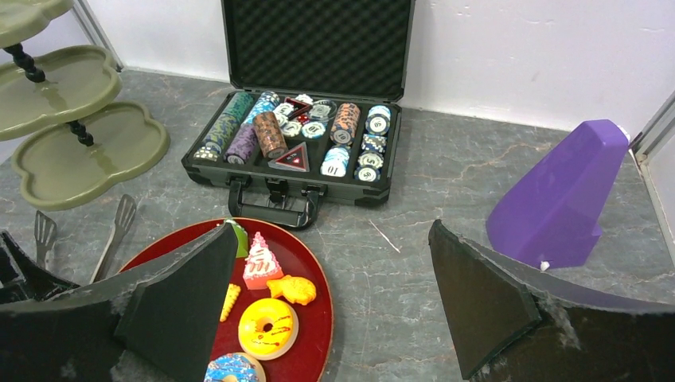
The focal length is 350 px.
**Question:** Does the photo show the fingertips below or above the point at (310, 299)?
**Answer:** In the photo, the fingertips are above the point at (310, 299).

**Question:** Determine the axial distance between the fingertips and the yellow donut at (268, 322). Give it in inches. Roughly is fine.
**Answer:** 2 inches along the approach axis.

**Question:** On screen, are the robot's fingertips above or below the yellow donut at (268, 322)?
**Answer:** The robot's fingertips appear above the yellow donut at (268, 322) in the photo.

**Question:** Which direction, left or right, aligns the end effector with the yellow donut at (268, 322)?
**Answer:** Left for the yellow donut at (268, 322).

